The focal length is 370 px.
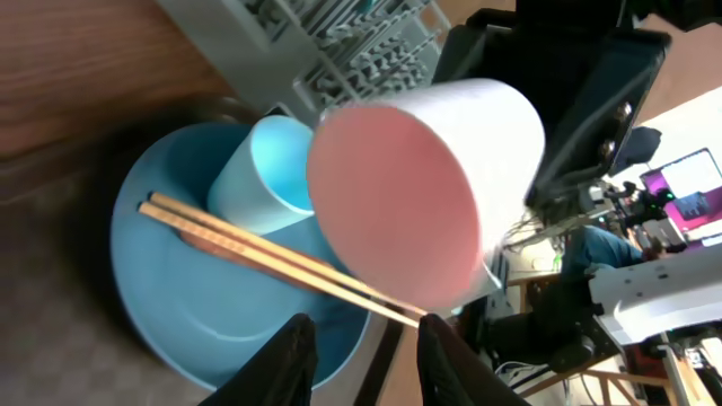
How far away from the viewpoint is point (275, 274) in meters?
0.291

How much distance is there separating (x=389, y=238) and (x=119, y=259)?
15.4cm

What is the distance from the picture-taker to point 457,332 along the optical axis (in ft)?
1.553

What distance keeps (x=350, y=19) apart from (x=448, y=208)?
1.745ft

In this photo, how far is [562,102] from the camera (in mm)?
194

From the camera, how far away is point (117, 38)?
0.299m

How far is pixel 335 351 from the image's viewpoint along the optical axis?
275mm

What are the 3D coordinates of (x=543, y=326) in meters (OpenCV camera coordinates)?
(0.203, 0.140, 0.413)

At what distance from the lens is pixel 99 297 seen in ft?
0.709

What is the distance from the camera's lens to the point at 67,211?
0.223 metres

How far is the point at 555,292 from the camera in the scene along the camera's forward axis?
417 mm

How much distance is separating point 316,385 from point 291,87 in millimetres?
254

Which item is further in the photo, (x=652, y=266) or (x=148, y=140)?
(x=652, y=266)

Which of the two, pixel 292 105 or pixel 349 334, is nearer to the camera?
pixel 349 334

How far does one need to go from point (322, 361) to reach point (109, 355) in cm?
13.2

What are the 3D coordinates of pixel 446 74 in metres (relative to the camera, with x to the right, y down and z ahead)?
(0.045, -0.071, 0.201)

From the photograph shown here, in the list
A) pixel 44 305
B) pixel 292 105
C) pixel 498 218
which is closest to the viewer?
pixel 498 218
